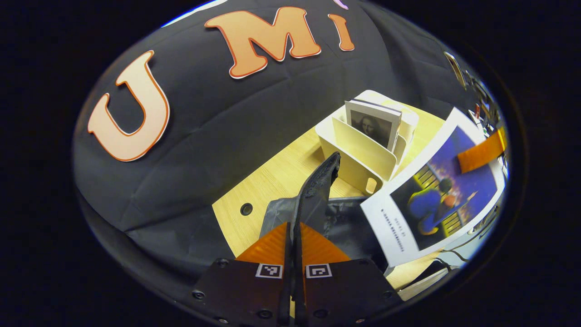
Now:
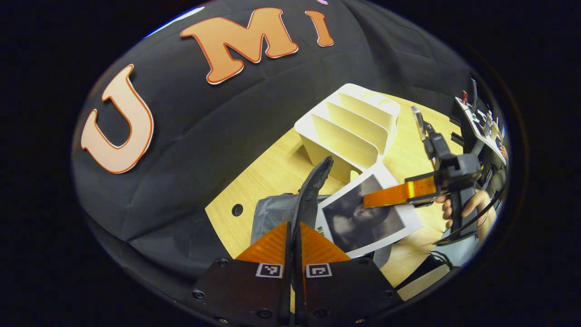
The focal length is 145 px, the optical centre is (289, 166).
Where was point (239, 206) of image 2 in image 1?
[249, 205]
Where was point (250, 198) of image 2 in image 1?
[261, 198]
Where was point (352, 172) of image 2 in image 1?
[370, 180]
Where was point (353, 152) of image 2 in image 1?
[371, 159]
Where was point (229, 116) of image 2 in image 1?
[248, 112]
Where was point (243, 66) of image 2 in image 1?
[267, 64]
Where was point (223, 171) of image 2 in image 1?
[235, 168]
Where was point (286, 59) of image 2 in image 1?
[309, 60]
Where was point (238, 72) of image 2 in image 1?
[261, 69]
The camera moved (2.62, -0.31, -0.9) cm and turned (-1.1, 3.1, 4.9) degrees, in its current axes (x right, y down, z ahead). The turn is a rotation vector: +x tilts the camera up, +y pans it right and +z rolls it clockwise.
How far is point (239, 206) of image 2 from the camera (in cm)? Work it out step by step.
Match in image 1: (249, 205)
Lens distortion: too large to triangulate
Depth by eye: about 52.3 cm
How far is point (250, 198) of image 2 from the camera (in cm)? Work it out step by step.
Match in image 1: (261, 198)
Lens distortion: too large to triangulate
Depth by eye: about 53.2 cm
